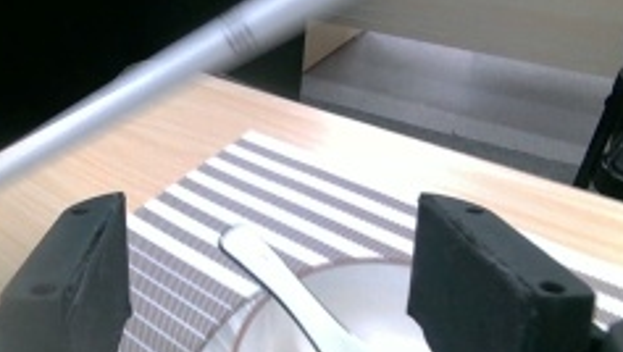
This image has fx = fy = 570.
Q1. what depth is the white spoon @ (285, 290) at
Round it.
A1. Estimated at 24 cm.

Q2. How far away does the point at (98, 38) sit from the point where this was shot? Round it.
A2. About 153 cm.

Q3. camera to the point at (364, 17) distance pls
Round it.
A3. The depth is 170 cm.

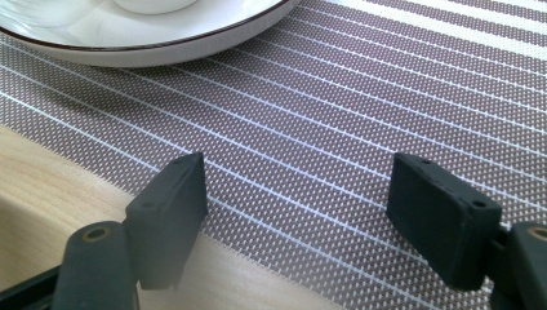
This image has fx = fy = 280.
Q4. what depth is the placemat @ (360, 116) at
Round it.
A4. Estimated at 13 cm.

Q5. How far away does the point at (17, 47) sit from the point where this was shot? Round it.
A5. About 15 cm.

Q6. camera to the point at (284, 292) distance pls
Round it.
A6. The depth is 9 cm.

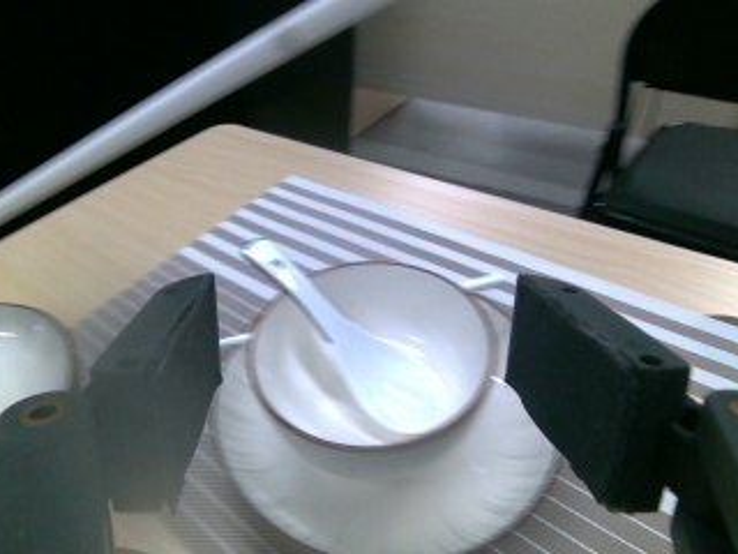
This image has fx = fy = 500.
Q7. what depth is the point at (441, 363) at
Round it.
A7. Estimated at 26 cm.

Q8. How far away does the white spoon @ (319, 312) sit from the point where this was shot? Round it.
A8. About 26 cm.

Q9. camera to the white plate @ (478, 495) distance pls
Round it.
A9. The depth is 25 cm.

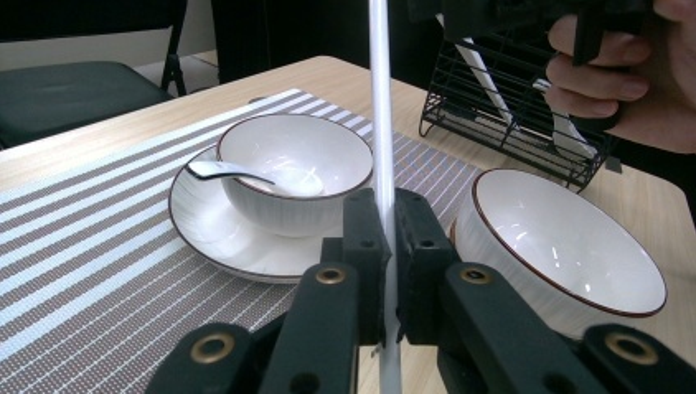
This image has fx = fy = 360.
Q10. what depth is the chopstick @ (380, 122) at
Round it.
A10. Estimated at 11 cm.

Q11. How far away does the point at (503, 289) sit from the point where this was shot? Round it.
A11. About 7 cm.

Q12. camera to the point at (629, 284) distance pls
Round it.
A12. The depth is 22 cm.

